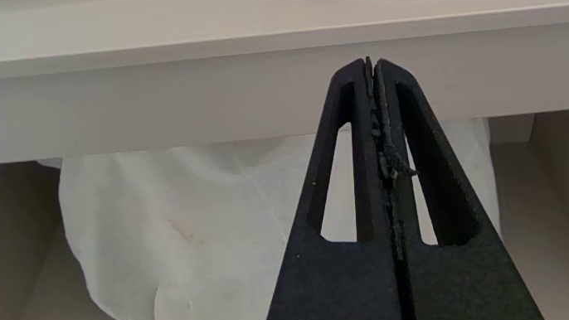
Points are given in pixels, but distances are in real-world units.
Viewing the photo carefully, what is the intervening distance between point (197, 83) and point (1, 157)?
0.181 m

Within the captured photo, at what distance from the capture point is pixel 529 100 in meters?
0.400

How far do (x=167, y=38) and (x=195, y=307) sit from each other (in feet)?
1.457

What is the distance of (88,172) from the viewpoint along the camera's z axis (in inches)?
23.57

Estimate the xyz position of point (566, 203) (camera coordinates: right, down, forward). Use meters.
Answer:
(0.425, 0.066, 0.781)

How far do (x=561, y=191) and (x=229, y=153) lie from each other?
1.721 feet

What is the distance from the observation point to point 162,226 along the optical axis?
2.129 feet

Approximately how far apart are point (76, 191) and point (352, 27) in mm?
403

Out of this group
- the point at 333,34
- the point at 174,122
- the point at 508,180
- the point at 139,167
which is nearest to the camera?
the point at 333,34

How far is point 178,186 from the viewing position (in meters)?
0.610

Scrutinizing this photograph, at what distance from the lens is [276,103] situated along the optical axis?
0.395 metres

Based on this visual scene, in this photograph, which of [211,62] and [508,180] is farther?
[508,180]

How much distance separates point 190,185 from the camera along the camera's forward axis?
60.8cm

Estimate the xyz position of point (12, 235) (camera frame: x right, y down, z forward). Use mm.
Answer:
(-380, 103, 801)

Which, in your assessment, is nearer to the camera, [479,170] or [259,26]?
[259,26]

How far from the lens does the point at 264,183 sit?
607 millimetres

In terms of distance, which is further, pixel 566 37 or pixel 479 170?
pixel 479 170

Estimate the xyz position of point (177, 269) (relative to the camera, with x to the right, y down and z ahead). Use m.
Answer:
(-0.129, 0.132, 0.688)

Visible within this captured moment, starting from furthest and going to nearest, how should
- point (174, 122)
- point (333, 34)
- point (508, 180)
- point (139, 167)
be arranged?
1. point (508, 180)
2. point (139, 167)
3. point (174, 122)
4. point (333, 34)

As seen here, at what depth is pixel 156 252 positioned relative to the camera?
67.6 cm

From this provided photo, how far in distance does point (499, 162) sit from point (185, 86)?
2.112ft

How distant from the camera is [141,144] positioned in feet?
1.422

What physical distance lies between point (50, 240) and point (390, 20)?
0.732 m
